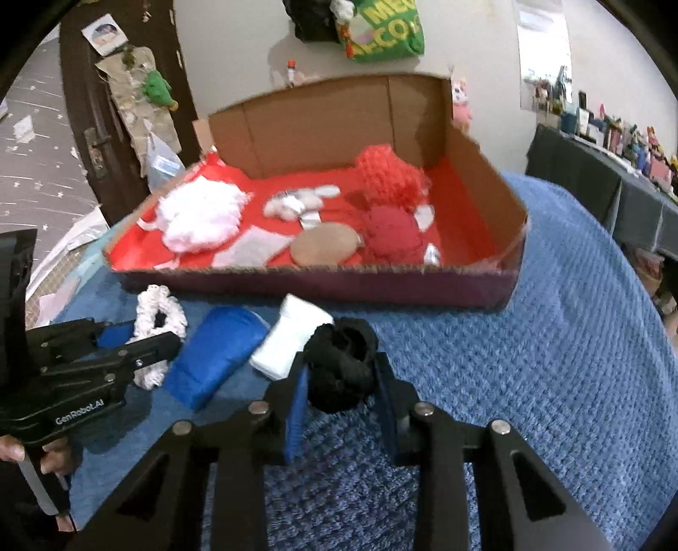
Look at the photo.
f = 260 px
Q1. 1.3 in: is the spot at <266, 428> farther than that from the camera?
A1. Yes

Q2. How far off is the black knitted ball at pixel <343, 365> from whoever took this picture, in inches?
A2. Around 4.1 in.

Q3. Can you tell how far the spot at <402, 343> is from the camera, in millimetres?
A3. Roughly 142 mm from the viewpoint.

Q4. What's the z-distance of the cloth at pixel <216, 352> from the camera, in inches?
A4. Roughly 5.7 in from the viewpoint.

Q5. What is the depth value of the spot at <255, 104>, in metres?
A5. It's 0.285 m away.

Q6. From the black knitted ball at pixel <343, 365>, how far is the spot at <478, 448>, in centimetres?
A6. About 6.3 cm.

